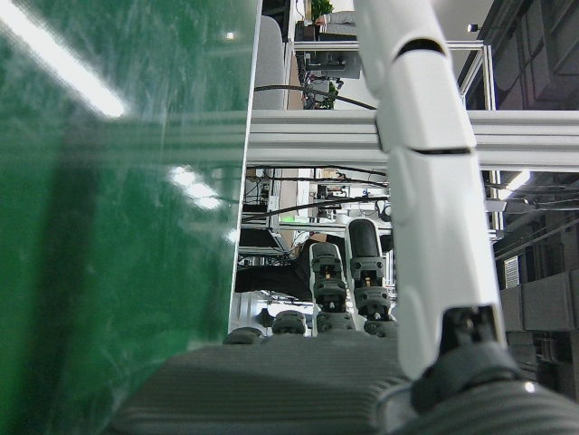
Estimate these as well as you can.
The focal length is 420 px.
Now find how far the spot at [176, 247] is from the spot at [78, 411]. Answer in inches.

Best guess: 4.0 inches.

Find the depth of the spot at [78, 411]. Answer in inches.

5.7 inches from the camera.

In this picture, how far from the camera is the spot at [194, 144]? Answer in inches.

Depth: 10.2 inches.

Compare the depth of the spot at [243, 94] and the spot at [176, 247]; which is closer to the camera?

The spot at [176, 247] is nearer.

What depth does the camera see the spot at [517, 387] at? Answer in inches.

I'd say 2.5 inches.

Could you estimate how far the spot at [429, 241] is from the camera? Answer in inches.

Its depth is about 2.8 inches.

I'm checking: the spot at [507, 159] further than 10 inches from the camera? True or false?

true

